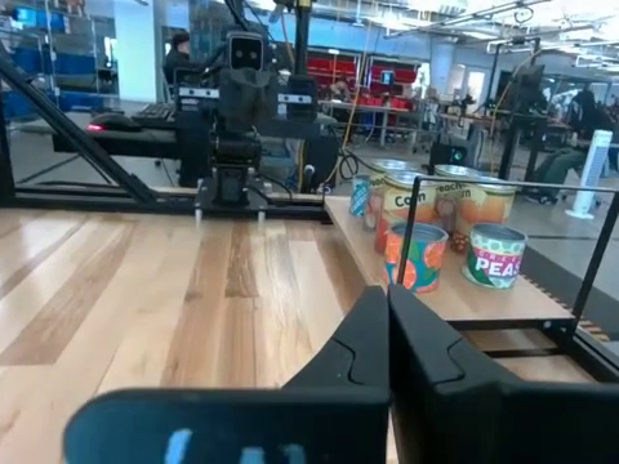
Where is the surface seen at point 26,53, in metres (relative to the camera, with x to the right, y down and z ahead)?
(-3.012, -1.907, 4.653)

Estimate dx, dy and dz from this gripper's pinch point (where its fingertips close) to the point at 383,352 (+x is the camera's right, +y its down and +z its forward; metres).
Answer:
(-0.005, 0.001, -0.038)

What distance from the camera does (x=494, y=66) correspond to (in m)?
4.47

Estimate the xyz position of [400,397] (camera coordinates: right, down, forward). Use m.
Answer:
(0.018, 0.033, 0.081)

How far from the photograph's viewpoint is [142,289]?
505 mm

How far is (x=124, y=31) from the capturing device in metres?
4.69

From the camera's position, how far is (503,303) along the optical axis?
44.7 cm

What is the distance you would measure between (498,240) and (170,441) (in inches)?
19.25

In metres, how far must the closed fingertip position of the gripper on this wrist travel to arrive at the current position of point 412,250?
0.35

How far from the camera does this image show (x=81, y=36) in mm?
4758

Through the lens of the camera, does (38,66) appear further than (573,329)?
Yes

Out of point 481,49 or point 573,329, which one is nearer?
point 573,329

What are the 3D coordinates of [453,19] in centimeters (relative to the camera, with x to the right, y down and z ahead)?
(155.8, -229.4, 441.3)

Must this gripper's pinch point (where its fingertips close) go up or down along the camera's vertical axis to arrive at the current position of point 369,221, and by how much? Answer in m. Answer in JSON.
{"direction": "up", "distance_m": 0.036}

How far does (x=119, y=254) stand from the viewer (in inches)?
23.23

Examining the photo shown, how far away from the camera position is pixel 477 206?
0.55m

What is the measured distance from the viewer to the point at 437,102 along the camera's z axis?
4.54 m

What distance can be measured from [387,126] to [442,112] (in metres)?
0.63

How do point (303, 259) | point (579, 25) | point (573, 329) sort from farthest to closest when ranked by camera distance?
point (579, 25) > point (303, 259) > point (573, 329)

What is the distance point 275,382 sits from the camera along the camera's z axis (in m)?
0.37

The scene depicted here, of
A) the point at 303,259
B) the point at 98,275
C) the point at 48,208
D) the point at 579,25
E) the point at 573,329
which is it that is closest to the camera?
the point at 573,329

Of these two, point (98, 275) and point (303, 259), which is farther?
point (303, 259)

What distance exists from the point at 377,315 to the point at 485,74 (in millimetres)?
5232

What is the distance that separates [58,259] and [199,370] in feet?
0.99

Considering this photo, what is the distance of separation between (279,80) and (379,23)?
14.663 ft

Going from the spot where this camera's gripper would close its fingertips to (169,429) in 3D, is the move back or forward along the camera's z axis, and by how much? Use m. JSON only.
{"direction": "back", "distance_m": 0.072}

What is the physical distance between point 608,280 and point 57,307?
3.37 m
